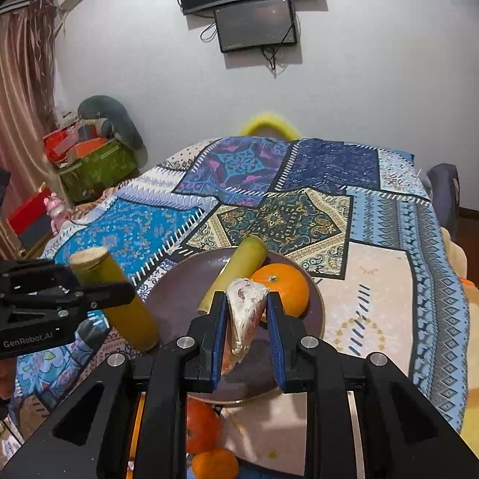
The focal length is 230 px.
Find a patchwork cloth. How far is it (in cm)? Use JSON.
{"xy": [349, 212], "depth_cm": 34.1}
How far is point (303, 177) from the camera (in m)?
0.43
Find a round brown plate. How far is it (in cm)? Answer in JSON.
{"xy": [173, 301], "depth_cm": 25.2}
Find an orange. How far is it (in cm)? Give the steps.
Position in the image: (282, 278)
Opposite edges: (265, 265), (307, 306)
Apparent span = sqrt((307 - 265)^2 + (306 - 265)^2) = 59 px
Physical span: about 5.7 cm
Distance = focal length * physical span / apparent span = 230 * 5.7 / 59 = 22.2 cm
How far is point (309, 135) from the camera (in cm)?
113.6
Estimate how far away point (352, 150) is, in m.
0.44
